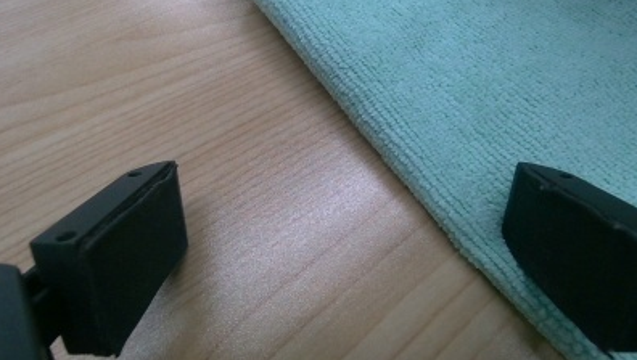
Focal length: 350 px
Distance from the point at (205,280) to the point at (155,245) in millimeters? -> 23 millimetres.
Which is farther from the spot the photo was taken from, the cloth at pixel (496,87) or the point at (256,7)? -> The point at (256,7).
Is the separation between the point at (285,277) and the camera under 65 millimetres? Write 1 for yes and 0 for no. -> 0
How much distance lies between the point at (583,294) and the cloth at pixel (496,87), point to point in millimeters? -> 66 millimetres.
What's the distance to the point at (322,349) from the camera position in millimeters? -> 87 millimetres.
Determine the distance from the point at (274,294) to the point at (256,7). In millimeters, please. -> 108 millimetres.
